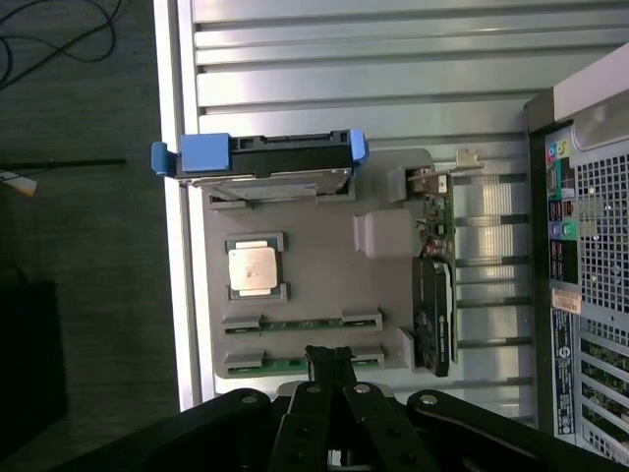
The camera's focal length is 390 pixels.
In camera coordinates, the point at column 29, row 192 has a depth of 1237 millimeters.
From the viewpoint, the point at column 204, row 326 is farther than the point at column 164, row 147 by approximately 171 millimeters.
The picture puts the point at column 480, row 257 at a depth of 373 millimeters.
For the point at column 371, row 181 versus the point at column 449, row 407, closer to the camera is the point at column 449, row 407.
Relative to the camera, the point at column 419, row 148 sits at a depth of 367 millimeters.
